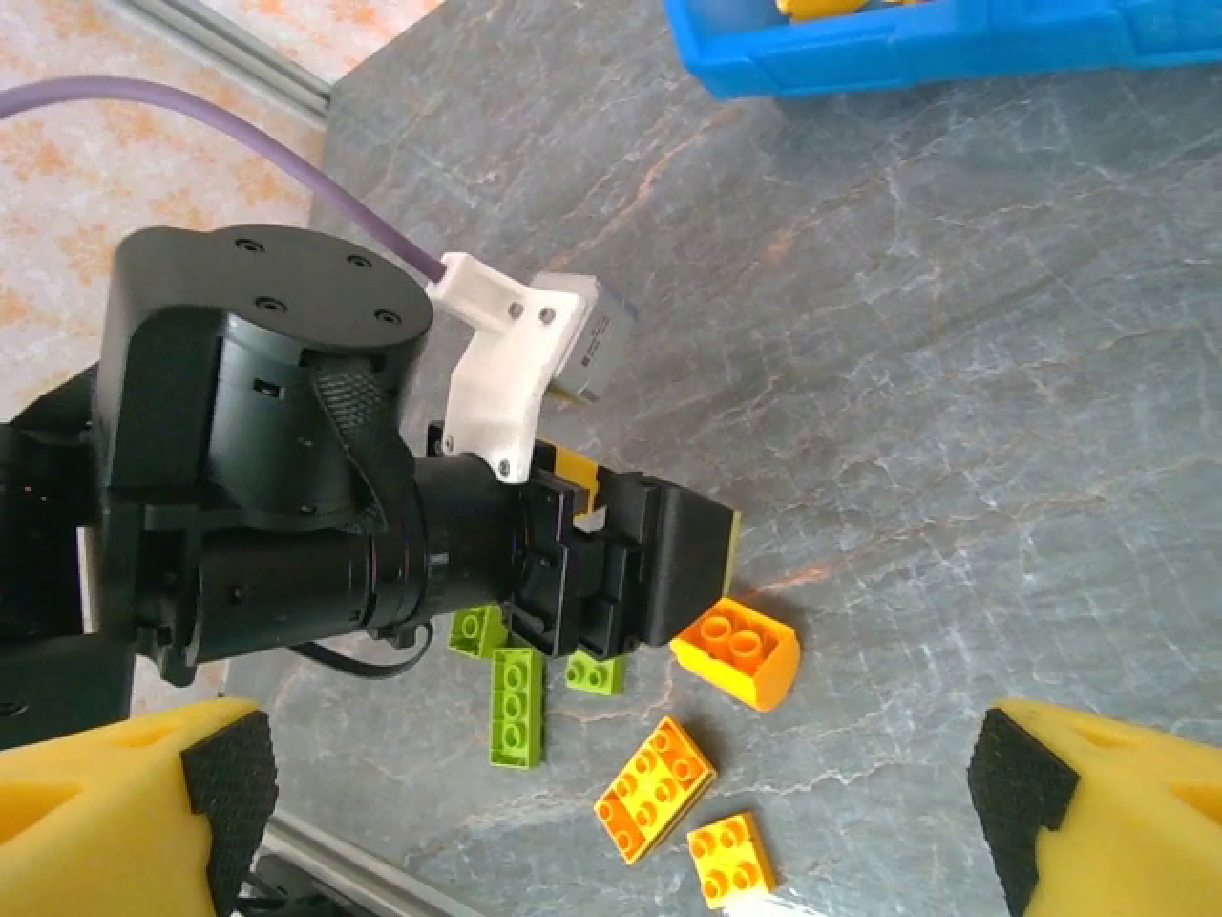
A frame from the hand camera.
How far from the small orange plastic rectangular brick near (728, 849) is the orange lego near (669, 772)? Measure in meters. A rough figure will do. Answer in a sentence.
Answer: The direct distance between the orange lego near (669, 772) and the small orange plastic rectangular brick near (728, 849) works out to 0.04 m.
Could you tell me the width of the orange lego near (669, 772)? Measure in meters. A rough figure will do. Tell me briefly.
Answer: The orange lego near (669, 772) is roughly 0.03 m across.
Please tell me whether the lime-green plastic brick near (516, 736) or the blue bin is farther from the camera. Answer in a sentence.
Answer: Between the lime-green plastic brick near (516, 736) and the blue bin, the object deeper in the scene is the lime-green plastic brick.
